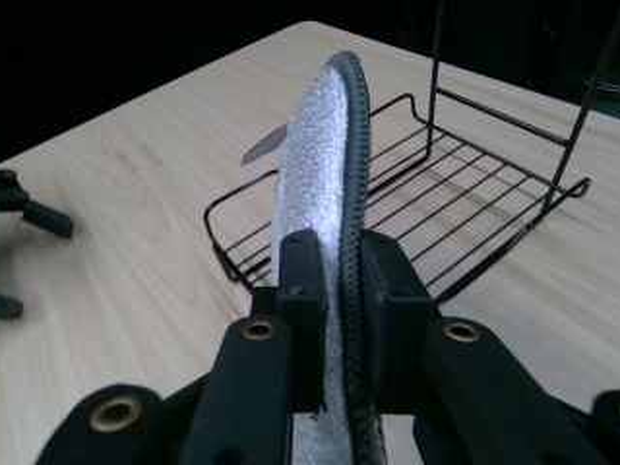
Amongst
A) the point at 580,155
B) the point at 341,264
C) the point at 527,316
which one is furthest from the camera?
the point at 580,155

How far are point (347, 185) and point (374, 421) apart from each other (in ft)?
0.169

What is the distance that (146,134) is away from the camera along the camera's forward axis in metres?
0.463

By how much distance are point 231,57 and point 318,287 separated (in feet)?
1.850

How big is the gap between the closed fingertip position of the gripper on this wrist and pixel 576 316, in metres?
0.204

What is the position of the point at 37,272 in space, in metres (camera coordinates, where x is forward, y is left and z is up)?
(0.340, 0.227, -0.033)

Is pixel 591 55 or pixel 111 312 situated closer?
pixel 111 312

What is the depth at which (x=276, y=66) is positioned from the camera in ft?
1.729

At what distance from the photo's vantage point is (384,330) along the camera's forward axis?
74mm

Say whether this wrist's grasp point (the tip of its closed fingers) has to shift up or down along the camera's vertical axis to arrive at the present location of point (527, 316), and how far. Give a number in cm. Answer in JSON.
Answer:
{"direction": "down", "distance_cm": 4.3}

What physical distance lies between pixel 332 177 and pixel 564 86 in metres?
1.576

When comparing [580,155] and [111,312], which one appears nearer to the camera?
[111,312]

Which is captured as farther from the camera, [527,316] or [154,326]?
[154,326]

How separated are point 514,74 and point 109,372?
1366 millimetres

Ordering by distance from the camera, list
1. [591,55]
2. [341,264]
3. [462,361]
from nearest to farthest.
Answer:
[462,361]
[341,264]
[591,55]

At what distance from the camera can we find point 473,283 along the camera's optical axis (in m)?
0.271

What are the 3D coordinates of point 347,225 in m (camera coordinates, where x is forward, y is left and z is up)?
(0.097, -0.009, 0.002)

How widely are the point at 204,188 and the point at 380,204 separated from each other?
15.9 cm

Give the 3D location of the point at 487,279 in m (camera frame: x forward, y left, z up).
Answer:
(0.271, -0.112, -0.030)

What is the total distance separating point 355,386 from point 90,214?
0.371m

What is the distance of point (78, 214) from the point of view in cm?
38.5

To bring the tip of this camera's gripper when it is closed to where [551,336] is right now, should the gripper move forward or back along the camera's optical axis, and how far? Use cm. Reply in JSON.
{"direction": "forward", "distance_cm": 12.8}

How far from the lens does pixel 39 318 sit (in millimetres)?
306

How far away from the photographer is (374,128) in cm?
40.3

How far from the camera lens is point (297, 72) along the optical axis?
19.95 inches

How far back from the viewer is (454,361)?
0.203ft

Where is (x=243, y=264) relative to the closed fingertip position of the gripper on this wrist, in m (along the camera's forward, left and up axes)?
(0.198, 0.054, -0.017)
